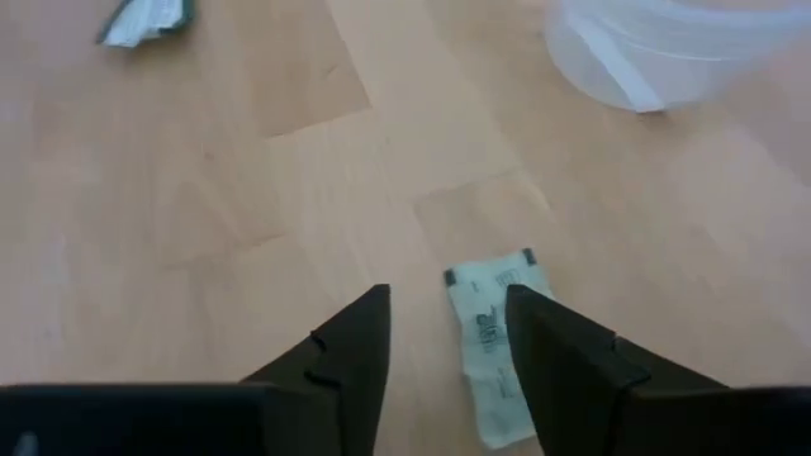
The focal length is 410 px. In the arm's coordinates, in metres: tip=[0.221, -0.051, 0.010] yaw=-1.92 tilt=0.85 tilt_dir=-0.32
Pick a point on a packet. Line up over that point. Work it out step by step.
Packet: at (488, 336)
Going straight down, the gripper lands at: (442, 326)
Gap right in the picture ≈ 0.014 m
Gap up in the picture ≈ -0.003 m
Picture right, in the arm's axes = (cos(yaw), sin(yaw)) = (cos(-1.92), sin(-1.92)) = (-0.342, -0.940)
Picture up, in the arm's axes = (-sin(yaw), cos(yaw)) = (0.940, -0.342)
Move = gap right * picture right + gap up * picture up = 0.014 * (-0.342, -0.940) + (-0.003) * (0.940, -0.342) = (-0.008, -0.012) m
Goal = tip + move = (0.221, -0.051) + (-0.008, -0.012) = (0.213, -0.063) m
Distance to move = sqrt((-0.008)^2 + (-0.012)^2) = 0.014 m
Already lined up (within 0.02 m)? 0.014 < 0.02, so yes
